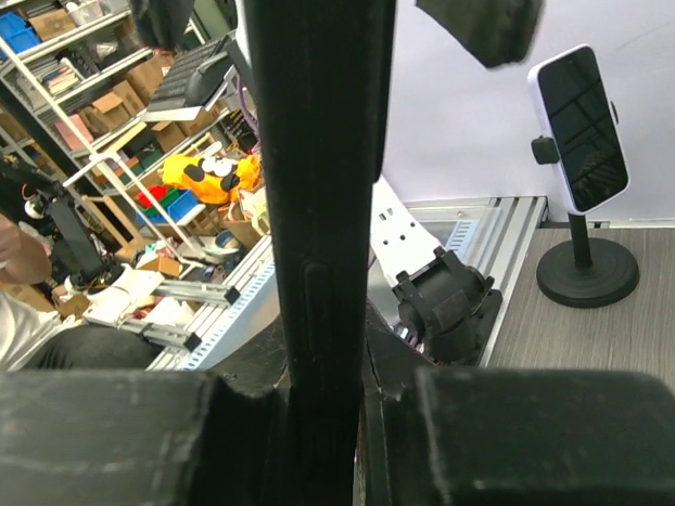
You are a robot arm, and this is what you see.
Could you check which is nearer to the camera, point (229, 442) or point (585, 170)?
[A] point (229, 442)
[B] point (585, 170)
[A] point (229, 442)
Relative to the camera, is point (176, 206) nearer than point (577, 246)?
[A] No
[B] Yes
[A] No
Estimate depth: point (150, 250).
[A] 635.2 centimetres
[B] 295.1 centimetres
[B] 295.1 centimetres
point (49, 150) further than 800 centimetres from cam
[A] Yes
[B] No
[B] No
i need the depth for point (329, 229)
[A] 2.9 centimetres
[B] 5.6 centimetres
[B] 5.6 centimetres
